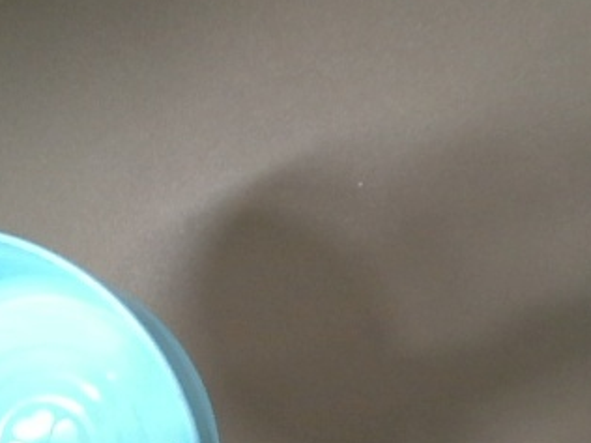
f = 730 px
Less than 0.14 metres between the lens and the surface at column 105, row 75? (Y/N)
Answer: N
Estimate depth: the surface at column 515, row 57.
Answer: 0.241 metres
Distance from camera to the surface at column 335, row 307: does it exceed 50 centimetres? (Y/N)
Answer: N
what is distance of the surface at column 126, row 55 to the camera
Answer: 0.274 metres
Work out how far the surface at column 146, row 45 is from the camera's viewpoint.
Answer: 0.272 metres
